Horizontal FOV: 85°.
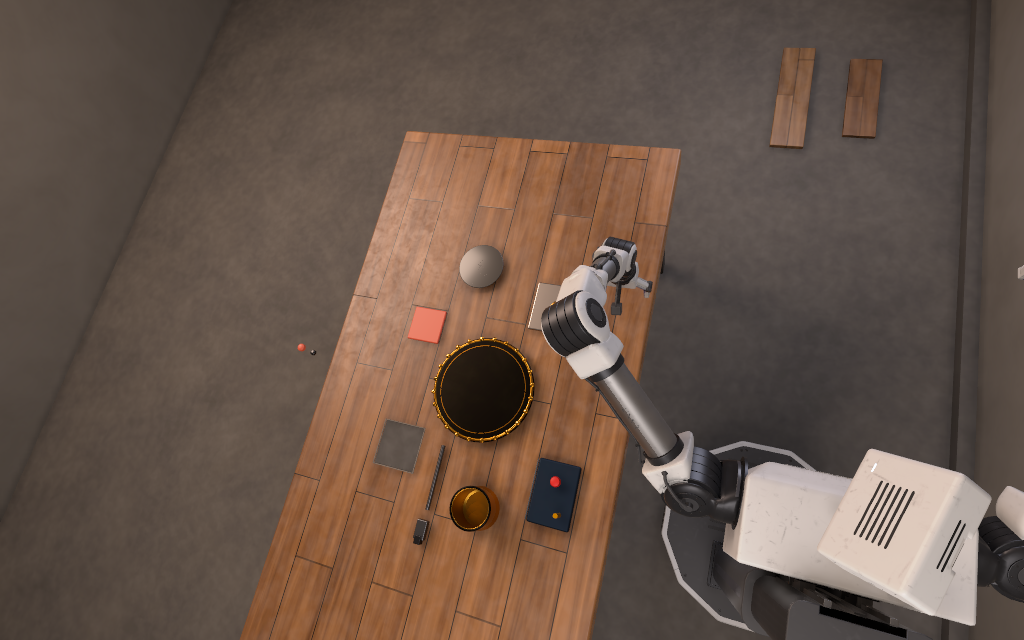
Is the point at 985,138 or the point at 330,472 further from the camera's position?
the point at 985,138

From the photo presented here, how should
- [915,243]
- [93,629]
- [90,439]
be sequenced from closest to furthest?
[915,243] < [93,629] < [90,439]

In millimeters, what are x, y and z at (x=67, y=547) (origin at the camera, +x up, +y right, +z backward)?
(-1070, -2091, -2629)

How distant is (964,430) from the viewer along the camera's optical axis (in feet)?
6.094

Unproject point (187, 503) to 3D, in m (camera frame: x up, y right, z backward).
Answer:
(-0.835, -1.477, -2.544)

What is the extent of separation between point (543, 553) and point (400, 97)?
2458 millimetres

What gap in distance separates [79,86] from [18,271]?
3.155 feet

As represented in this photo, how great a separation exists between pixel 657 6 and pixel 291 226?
6.994ft

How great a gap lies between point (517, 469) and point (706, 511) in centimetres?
56.4

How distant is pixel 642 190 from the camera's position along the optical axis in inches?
63.09

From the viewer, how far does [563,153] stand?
170.3 cm

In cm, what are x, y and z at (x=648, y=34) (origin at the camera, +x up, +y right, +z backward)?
(137.8, 65.9, -269.8)

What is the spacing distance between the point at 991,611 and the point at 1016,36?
1.964 metres

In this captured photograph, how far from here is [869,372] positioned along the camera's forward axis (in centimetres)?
202.4

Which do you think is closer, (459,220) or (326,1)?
(459,220)

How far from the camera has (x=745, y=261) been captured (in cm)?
225.4

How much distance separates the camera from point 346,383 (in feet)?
5.408

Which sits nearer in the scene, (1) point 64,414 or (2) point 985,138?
(2) point 985,138

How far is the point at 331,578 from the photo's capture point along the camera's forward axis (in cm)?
148.5

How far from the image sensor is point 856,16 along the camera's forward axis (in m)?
2.459

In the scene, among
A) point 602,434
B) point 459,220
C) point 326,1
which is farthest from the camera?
point 326,1

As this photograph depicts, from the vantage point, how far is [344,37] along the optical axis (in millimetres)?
3201

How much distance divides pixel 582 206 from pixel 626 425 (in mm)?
818
